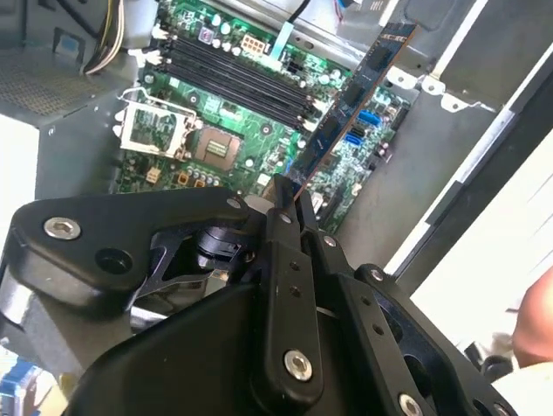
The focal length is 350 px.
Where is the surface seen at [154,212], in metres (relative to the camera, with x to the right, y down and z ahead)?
(-0.031, 0.001, 0.088)

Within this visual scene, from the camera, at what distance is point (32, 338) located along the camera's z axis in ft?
0.22

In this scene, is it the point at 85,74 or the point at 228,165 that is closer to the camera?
the point at 85,74

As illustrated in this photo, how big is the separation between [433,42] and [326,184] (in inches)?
6.54

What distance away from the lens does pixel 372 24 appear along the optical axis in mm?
197

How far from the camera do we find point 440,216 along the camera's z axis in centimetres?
21.6

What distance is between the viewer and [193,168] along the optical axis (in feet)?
1.19

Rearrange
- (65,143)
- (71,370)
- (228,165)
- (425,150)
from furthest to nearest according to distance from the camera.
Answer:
(228,165) > (425,150) > (65,143) > (71,370)

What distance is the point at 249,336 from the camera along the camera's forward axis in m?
0.07

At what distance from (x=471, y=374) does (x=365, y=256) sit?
0.783 feet

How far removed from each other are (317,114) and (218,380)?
0.29 metres

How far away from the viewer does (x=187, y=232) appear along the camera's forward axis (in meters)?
0.09

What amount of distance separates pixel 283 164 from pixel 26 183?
22.2 cm

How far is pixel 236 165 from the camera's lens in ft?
1.19

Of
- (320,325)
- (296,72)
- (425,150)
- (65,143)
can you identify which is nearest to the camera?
(320,325)

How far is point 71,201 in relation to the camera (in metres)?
0.08

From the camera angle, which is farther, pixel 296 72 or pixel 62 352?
pixel 296 72

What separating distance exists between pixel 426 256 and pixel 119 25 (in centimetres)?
31.5

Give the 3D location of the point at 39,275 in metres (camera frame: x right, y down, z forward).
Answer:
(-0.045, 0.013, 0.064)

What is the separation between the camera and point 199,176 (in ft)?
1.20

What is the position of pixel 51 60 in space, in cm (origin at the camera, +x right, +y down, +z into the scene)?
(-19.8, -12.9, 29.9)

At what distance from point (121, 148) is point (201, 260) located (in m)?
0.29

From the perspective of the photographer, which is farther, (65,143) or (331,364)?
(65,143)
